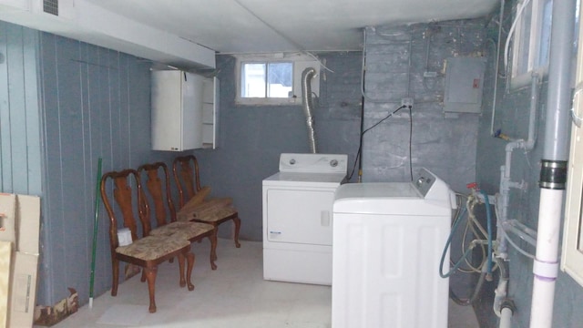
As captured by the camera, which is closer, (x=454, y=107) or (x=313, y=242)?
(x=454, y=107)

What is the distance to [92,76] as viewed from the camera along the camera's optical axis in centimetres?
306

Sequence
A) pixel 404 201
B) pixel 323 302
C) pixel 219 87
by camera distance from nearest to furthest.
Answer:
pixel 404 201 < pixel 323 302 < pixel 219 87

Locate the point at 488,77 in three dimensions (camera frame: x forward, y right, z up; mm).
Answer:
(2648, 1265, 552)

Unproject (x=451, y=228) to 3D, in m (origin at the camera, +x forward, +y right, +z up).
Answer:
(2.31, 0.89, -0.36)

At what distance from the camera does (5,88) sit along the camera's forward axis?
8.60 feet

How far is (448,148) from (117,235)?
2526mm

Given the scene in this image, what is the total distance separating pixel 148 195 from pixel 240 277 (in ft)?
3.82

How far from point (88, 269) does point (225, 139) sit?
6.73ft

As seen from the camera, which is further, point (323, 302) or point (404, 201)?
point (323, 302)

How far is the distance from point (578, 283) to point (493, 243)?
0.97 metres

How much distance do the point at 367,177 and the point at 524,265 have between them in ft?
4.70

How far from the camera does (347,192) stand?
2418mm

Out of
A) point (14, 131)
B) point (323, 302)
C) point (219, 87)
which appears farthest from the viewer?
point (219, 87)

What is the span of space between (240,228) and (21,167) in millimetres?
2399

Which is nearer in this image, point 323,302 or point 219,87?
point 323,302

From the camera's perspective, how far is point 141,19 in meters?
3.00

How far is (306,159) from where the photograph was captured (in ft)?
13.0

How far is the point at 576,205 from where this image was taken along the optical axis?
108cm

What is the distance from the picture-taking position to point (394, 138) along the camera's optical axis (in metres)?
3.06

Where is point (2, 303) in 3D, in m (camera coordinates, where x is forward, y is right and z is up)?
(2.54, -1.78, -0.86)

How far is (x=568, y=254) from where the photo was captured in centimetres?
111

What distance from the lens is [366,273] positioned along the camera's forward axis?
224 cm
